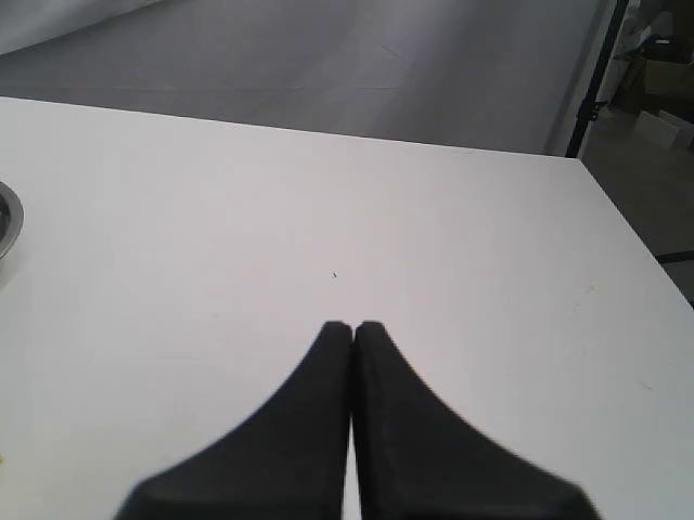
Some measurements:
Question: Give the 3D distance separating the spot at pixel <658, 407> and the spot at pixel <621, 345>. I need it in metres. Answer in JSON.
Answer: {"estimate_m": 0.057}

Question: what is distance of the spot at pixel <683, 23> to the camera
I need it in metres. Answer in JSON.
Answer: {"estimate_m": 3.178}

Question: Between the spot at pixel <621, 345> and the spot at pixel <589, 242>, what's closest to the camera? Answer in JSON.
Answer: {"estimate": "spot at pixel <621, 345>"}

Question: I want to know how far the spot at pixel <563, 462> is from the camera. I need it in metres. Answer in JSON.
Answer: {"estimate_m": 0.312}

